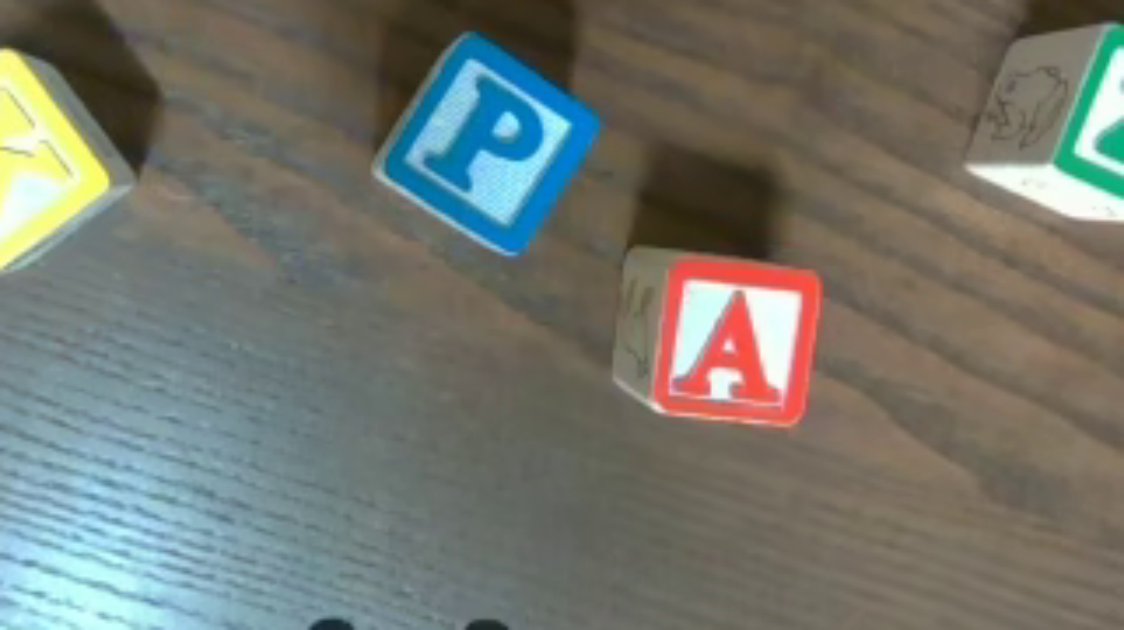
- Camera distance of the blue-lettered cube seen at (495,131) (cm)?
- 20.3 cm.
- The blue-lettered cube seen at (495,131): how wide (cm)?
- 3.0 cm.
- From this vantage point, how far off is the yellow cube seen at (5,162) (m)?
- 0.197 m.
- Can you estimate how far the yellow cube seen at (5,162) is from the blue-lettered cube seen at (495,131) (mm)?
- 86 mm.
